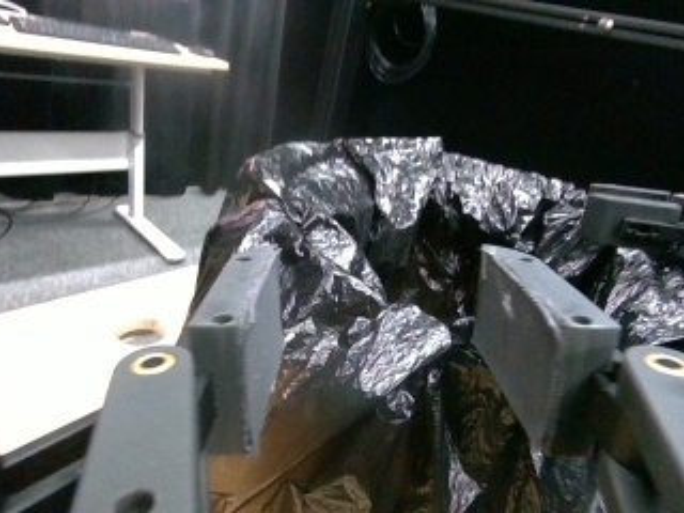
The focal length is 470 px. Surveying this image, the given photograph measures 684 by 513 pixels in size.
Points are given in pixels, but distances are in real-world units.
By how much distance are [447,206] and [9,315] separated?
1.394 feet

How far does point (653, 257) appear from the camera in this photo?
227 mm

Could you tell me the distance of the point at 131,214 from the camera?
1883 millimetres

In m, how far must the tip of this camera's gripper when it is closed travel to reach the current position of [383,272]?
0.127

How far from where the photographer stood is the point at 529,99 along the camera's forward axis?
112.8 cm

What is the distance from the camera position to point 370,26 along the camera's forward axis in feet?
4.534

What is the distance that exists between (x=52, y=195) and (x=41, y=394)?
187.6cm

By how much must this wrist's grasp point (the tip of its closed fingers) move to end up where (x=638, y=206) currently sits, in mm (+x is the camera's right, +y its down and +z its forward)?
(131, -31, 105)

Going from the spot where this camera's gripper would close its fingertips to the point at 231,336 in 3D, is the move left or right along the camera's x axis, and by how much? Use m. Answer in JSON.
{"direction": "left", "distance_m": 0.025}

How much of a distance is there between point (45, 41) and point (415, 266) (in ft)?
4.396

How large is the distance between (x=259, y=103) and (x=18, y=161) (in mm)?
1127

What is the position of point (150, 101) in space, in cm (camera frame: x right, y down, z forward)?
(-81.8, -66.2, 196.4)

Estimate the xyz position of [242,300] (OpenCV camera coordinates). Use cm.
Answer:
(-1.7, 0.7, 7.8)

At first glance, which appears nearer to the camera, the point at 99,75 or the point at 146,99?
the point at 99,75

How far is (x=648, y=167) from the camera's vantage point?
969mm

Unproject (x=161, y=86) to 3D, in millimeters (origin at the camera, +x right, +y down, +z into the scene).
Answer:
(-774, -727, 1969)

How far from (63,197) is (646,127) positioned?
6.813 ft

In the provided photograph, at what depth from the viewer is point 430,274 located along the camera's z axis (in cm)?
26.9

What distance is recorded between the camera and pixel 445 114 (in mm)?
1308

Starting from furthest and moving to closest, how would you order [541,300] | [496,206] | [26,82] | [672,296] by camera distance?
1. [26,82]
2. [496,206]
3. [672,296]
4. [541,300]

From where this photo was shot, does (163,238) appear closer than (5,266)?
No

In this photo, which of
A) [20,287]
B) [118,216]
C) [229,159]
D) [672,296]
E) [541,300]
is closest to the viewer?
[541,300]

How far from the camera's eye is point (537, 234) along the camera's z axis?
25.9 centimetres

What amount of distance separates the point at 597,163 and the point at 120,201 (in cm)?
184.8

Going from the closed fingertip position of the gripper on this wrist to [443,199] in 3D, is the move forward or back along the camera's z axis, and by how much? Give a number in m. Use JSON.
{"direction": "forward", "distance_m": 0.145}

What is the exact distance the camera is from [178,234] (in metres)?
1.915

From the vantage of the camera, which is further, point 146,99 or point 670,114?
point 146,99
